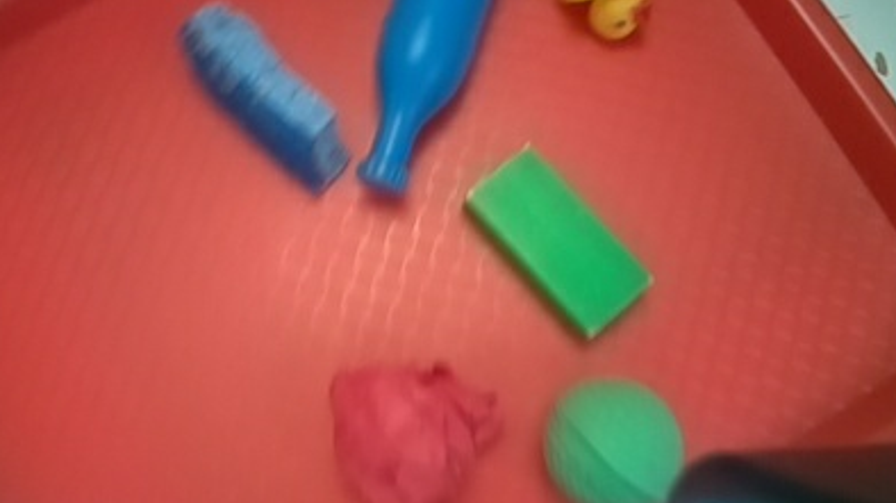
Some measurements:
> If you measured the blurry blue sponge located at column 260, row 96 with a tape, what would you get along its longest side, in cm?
Best guess, 8.1cm.
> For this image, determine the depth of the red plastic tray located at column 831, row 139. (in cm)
The camera is 26.9cm from the red plastic tray located at column 831, row 139.
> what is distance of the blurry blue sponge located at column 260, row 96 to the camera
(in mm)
I'd estimate 267mm.
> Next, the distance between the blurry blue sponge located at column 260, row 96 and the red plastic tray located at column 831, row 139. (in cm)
Estimated: 20.9cm.
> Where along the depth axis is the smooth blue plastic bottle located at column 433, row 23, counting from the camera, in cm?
I'd estimate 26.3cm.
